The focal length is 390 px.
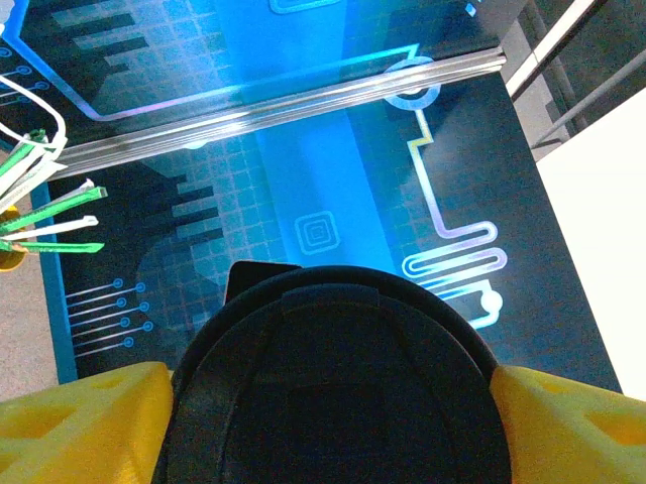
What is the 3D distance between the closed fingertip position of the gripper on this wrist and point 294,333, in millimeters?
15

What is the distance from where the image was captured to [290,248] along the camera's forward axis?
74.2 centimetres

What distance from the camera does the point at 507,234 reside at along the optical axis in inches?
29.43

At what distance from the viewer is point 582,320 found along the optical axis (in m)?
0.71

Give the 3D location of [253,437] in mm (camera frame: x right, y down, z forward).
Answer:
(-15, 44, 87)

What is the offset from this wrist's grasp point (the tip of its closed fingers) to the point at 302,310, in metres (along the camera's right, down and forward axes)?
(-0.006, -0.018, 0.000)

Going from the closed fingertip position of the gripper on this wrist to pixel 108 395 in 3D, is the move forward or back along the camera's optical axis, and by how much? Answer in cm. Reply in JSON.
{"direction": "back", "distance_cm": 2.0}

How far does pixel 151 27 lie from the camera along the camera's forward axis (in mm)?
530

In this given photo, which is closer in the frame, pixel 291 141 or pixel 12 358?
pixel 12 358

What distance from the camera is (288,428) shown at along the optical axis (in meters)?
0.09

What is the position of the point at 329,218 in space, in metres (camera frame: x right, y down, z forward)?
(0.013, -0.044, 0.753)

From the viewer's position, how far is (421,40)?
0.72 metres

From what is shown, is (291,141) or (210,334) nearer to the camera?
(210,334)

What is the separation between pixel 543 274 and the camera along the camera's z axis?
732mm

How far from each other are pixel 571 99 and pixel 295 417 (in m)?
2.74

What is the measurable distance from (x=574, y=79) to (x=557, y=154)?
1.600 ft

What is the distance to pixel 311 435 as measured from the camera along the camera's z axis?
0.281 feet

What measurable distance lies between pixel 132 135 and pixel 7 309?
363 mm

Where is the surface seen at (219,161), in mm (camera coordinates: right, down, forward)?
(-203, -157, 773)

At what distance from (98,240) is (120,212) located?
0.218 ft

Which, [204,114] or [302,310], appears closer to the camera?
[302,310]

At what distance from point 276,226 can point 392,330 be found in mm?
670

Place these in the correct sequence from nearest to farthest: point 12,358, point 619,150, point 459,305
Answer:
1. point 12,358
2. point 459,305
3. point 619,150

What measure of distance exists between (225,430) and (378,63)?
77.7 cm

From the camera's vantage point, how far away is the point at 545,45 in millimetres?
2062

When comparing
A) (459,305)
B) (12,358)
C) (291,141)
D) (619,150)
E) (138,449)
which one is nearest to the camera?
(138,449)

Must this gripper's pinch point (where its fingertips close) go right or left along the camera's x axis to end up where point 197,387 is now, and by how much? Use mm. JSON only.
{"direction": "left", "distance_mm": 31}
